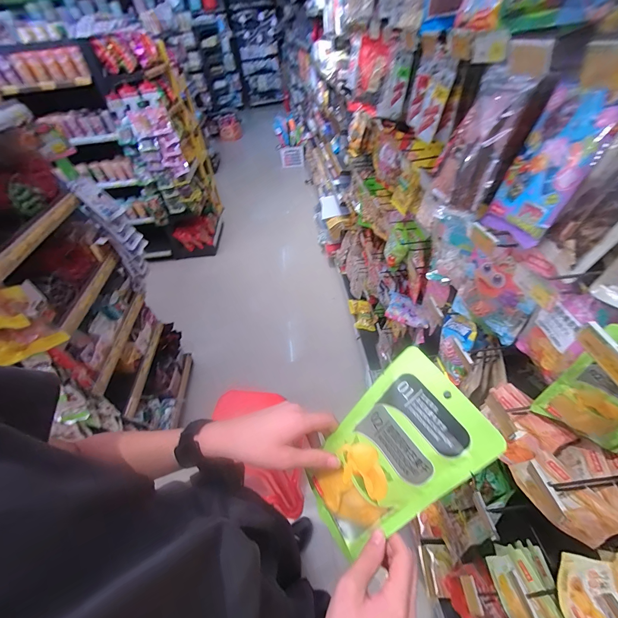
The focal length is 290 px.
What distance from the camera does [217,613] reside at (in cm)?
27.3

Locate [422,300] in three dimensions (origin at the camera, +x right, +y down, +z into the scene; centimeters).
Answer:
(43.9, -3.4, 113.9)

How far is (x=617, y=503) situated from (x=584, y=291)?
1.293 feet

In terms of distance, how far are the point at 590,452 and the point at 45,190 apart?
66.97 inches

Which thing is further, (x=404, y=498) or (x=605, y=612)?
(x=605, y=612)

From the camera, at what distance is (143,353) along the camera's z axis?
1.475 metres

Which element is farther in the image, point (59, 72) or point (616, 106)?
point (59, 72)

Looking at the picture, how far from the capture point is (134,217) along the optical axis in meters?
2.487

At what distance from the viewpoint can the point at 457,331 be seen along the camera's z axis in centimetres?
86.7

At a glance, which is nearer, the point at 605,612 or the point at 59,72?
the point at 605,612

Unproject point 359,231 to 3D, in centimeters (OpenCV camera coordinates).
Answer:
(33.1, -51.0, 193.3)

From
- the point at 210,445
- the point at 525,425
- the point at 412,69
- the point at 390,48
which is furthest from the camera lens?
the point at 390,48

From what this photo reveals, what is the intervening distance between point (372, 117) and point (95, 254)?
1.310 m

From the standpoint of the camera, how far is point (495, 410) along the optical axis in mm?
617

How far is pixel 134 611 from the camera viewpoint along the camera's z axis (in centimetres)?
21.2

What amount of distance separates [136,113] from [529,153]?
2.325 m

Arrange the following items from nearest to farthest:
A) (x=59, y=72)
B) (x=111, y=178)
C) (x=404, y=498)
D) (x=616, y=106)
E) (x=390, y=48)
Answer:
(x=404, y=498) < (x=616, y=106) < (x=390, y=48) < (x=59, y=72) < (x=111, y=178)

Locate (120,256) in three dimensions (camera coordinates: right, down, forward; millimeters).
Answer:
(-855, -236, 1333)

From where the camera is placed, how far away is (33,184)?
0.986 m

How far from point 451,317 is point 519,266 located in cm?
42.8

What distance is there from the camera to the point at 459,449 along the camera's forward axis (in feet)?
0.914

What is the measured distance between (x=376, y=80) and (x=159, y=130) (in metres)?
1.522

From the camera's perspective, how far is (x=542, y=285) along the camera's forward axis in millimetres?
456
